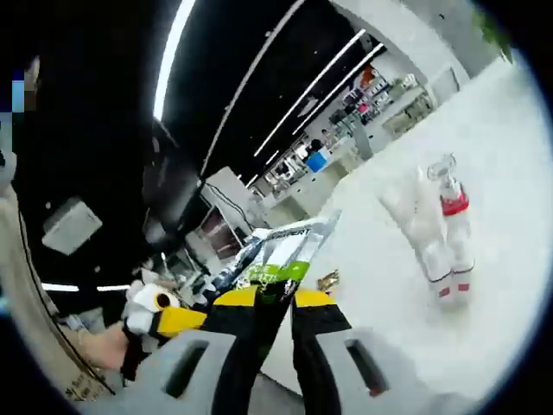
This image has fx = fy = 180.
Would you say the point at (396, 86) sits under 43 in away from the camera?
1. No
2. Yes
Answer: 1.
Report the point-to-point distance between the point at (242, 320) and the point at (337, 238).
1. 39.3 in
2. 22.0 in
3. 70.5 in
4. 126.3 in
Answer: 2.
The point at (394, 326) from the point at (312, 303), distance?
1. 4.5 in
2. 2.4 in
3. 16.6 in
4. 8.7 in
Answer: 4.
